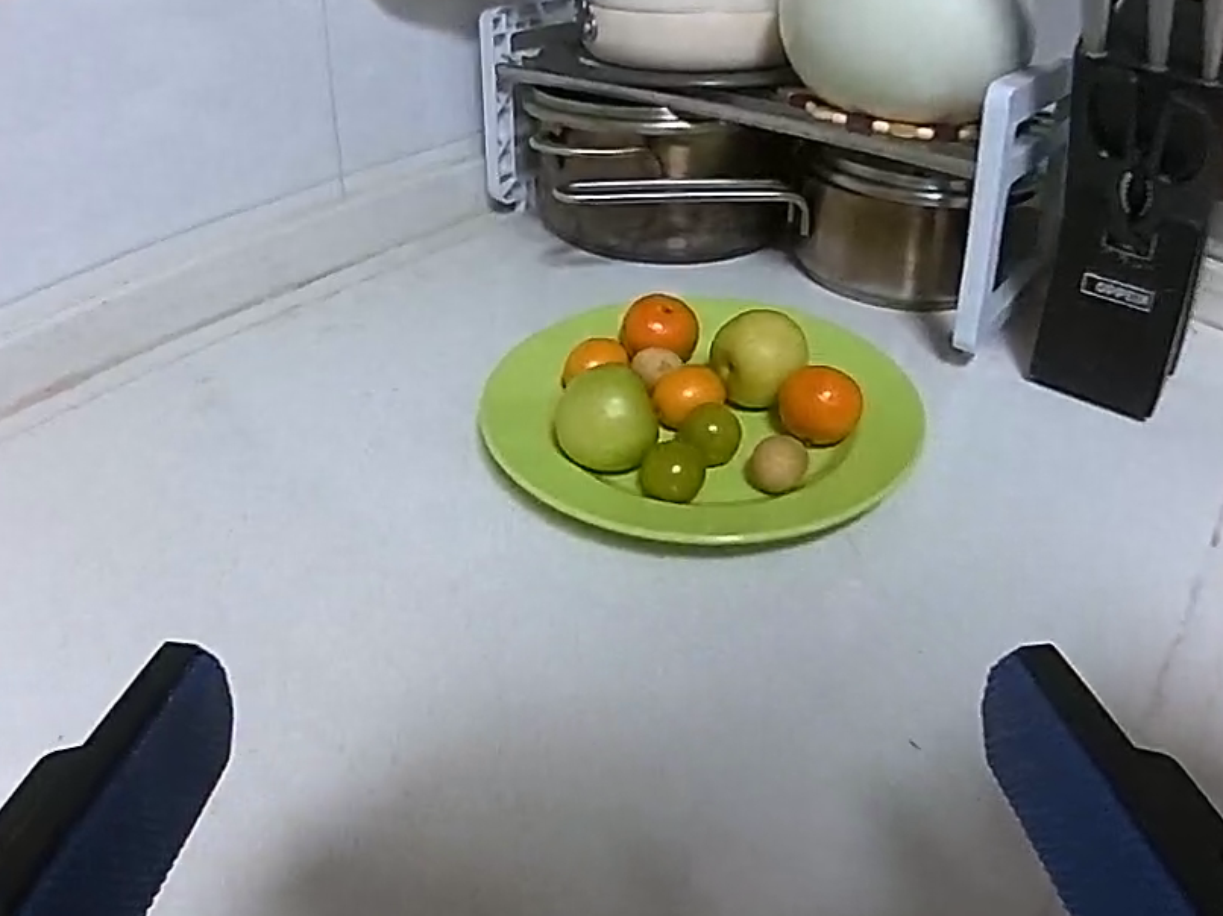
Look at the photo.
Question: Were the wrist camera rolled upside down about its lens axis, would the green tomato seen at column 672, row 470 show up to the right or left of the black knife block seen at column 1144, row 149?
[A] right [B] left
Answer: [A] right

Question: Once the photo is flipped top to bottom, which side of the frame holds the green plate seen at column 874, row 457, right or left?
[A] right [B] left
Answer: [A] right

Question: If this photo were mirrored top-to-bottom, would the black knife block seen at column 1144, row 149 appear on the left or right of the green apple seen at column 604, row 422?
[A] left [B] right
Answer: [B] right

